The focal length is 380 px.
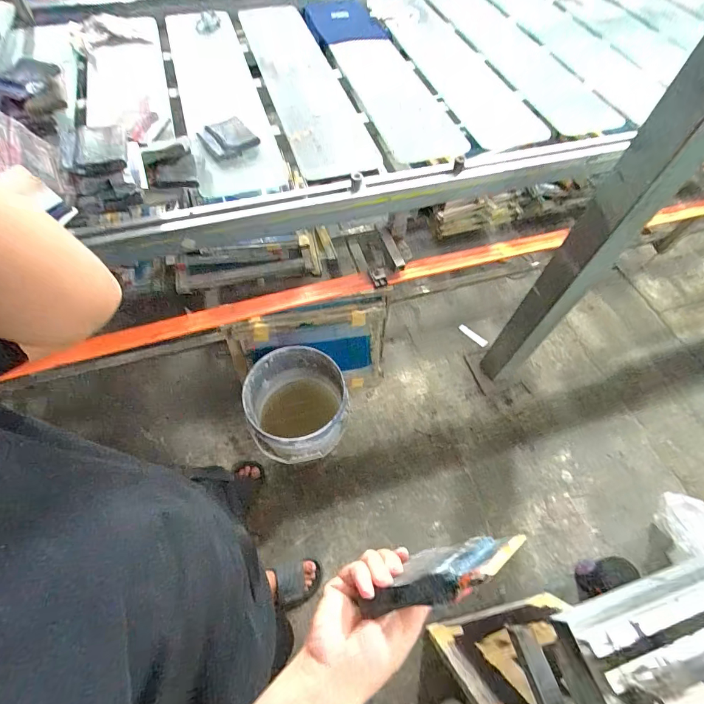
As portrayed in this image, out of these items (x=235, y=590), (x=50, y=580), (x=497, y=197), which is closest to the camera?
(x=50, y=580)

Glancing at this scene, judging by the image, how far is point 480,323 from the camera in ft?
5.663

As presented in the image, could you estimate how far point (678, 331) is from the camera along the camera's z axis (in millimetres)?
1689

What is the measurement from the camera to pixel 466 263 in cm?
110.5

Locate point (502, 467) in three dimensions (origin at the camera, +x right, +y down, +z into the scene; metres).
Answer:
(0.526, 0.403, 1.340)

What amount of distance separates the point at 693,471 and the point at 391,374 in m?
1.117

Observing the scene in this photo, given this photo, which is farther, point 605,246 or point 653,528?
point 653,528

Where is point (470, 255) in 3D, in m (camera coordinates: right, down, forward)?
(0.343, -0.281, 1.110)

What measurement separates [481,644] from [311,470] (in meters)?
0.671

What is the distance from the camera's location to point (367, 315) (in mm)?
1233

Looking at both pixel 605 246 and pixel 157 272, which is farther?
pixel 157 272

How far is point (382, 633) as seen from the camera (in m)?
0.313

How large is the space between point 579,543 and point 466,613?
44.5 centimetres

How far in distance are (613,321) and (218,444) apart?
1.708m

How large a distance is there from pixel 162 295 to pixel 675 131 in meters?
1.419

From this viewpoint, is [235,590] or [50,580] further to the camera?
[235,590]

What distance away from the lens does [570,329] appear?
163.2 cm

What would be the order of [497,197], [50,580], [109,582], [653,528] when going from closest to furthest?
[50,580] < [109,582] < [653,528] < [497,197]

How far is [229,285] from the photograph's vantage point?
1355mm

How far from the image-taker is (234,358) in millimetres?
1295

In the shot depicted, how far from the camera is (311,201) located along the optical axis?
30.51 inches

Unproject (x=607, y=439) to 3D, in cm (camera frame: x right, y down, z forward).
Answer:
(94.8, 32.4, 142.3)

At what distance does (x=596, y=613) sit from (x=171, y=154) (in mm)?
1027
